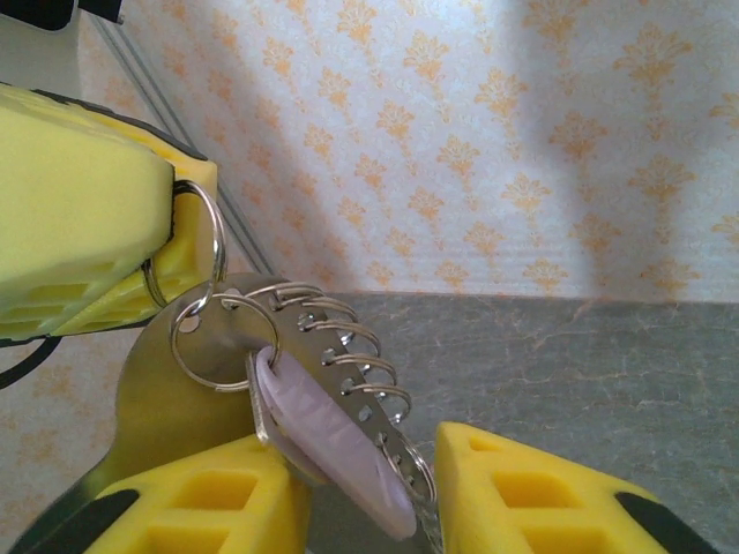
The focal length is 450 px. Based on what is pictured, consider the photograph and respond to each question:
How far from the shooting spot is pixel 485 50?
0.470m

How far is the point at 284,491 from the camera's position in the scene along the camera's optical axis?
2.62 inches

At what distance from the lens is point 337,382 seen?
3.70 inches

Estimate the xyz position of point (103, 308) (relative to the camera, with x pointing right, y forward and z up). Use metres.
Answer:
(-0.060, 0.099, -0.008)

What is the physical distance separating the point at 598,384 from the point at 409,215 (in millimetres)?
336

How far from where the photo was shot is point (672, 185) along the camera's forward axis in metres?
0.459

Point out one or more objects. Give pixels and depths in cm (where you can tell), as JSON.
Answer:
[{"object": "key", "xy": [334, 446], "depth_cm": 7.7}, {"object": "keyring", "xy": [346, 346]}]

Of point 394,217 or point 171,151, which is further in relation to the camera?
point 394,217

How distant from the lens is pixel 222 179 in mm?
850

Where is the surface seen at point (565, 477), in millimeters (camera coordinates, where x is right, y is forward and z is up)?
(29, 68, -31)

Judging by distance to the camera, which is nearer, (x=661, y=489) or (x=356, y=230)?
(x=661, y=489)

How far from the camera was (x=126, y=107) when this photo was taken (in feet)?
2.423

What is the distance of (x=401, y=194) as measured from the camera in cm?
65.0

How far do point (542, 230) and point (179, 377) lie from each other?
553 mm

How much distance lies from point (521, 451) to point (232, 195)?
2.826 ft

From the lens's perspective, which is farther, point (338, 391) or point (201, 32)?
point (201, 32)

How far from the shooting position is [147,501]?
0.061 m

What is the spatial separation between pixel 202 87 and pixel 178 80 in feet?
0.179
